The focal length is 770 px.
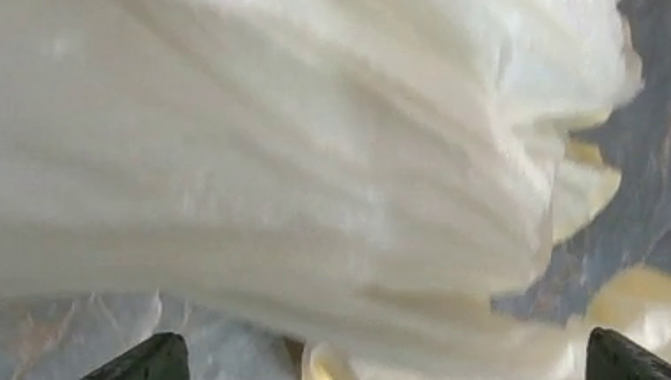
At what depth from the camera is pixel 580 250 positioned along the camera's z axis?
1.077 ft

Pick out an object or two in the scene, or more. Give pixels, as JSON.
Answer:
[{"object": "bag", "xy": [129, 96]}]

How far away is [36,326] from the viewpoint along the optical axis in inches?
7.35

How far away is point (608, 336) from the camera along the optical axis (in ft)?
0.449

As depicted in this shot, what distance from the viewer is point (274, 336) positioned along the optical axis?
9.14 inches

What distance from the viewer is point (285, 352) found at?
0.773 feet
